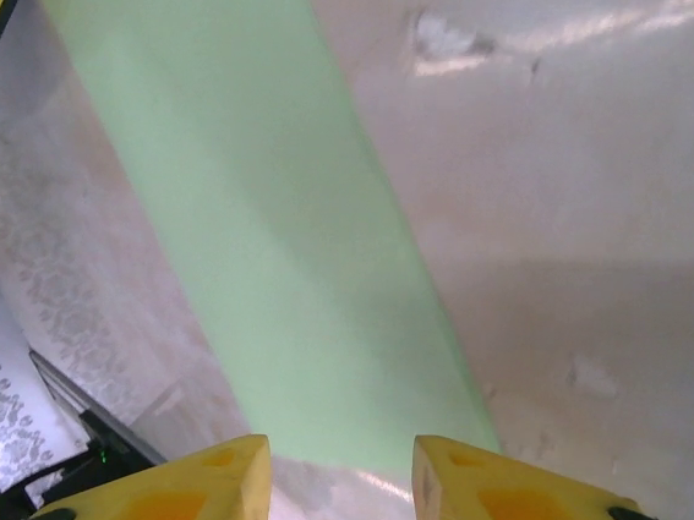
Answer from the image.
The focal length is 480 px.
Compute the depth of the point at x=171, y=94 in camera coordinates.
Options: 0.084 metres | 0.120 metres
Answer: 0.120 metres
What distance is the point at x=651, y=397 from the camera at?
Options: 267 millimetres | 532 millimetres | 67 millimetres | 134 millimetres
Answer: 67 millimetres
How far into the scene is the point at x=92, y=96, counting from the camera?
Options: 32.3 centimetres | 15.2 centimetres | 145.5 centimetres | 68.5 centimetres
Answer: 15.2 centimetres
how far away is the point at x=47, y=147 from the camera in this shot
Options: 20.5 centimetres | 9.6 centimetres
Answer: 20.5 centimetres
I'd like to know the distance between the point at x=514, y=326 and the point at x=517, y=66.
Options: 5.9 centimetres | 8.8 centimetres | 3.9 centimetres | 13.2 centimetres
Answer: 3.9 centimetres
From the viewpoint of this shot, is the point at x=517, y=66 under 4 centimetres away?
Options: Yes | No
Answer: No
